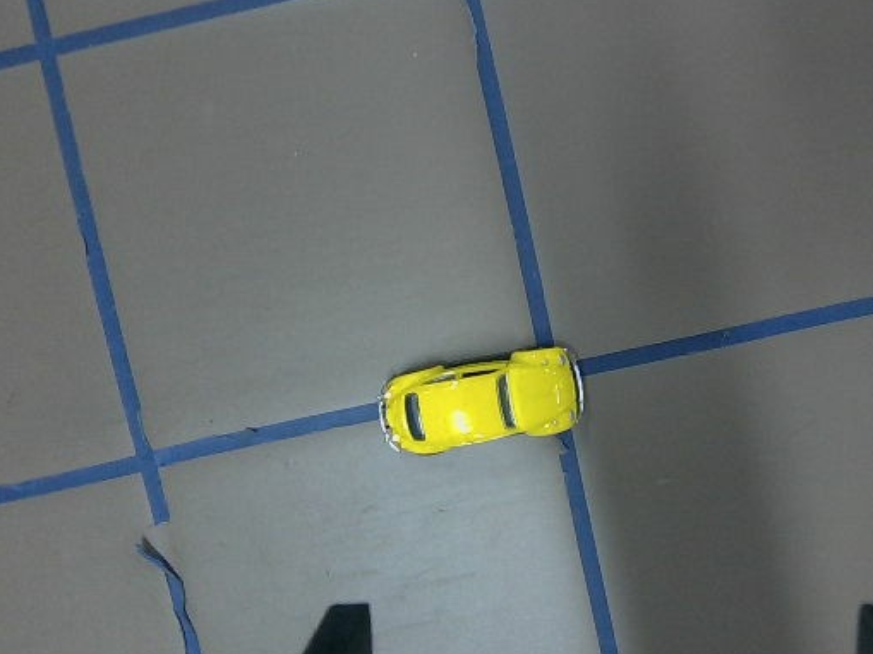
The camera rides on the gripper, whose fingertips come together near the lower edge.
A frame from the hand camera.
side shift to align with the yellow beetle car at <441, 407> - 6.8 cm to the left
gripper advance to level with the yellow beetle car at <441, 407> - 25.8 cm
